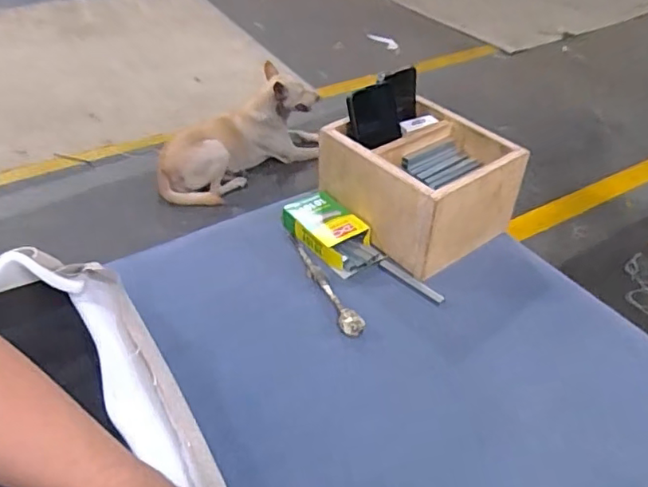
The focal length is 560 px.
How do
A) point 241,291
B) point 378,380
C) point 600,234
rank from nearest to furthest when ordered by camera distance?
point 378,380, point 241,291, point 600,234

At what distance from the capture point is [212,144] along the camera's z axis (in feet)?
7.136

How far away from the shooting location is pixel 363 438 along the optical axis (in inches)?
22.72

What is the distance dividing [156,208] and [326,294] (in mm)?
1618

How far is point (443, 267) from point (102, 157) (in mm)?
2002

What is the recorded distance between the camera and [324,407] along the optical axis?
0.598m

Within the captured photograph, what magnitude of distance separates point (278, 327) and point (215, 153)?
1.610 metres

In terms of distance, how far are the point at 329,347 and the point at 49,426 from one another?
1.131 ft

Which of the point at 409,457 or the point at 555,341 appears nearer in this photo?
the point at 409,457

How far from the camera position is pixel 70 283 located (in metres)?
0.612

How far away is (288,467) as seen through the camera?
1.806ft

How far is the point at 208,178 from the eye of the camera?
2218 mm

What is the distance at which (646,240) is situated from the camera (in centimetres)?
200.7

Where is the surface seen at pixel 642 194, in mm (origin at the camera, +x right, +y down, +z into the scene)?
(1244, -191, 2199)

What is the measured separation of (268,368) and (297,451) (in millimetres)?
102

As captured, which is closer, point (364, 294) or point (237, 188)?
point (364, 294)

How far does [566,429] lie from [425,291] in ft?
0.748

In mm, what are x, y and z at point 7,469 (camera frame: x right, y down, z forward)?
(-203, 145, 362)

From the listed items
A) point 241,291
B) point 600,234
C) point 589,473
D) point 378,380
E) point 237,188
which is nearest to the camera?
point 589,473

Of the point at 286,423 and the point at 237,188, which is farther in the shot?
the point at 237,188

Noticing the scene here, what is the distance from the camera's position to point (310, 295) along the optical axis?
2.359ft

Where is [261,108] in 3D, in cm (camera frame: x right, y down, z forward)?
(-24.9, -54.1, 225.9)

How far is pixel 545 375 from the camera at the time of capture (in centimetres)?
63.4
